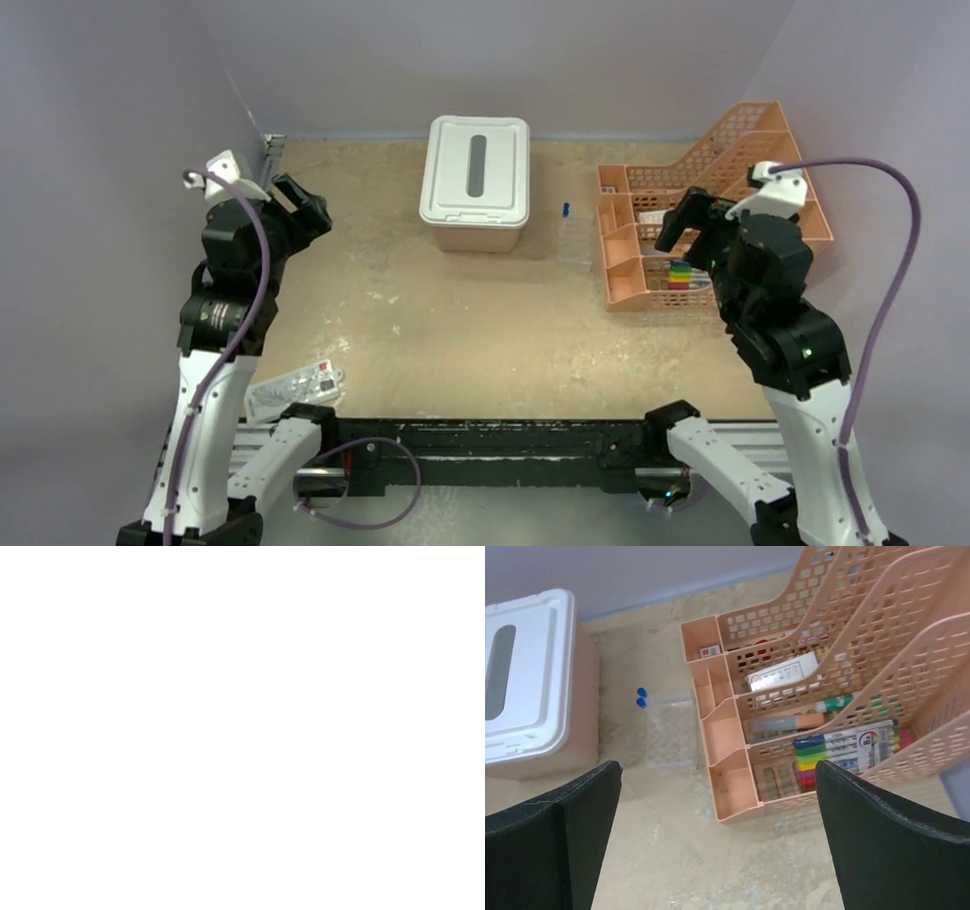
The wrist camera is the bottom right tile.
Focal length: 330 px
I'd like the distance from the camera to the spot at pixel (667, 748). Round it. approx. 56 cm
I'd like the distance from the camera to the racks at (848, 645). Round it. approx. 43 cm
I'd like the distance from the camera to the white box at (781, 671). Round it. approx. 53 cm
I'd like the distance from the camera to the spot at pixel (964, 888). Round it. approx. 6 cm
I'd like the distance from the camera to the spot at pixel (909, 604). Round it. approx. 37 cm
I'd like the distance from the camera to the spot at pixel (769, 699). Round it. approx. 51 cm
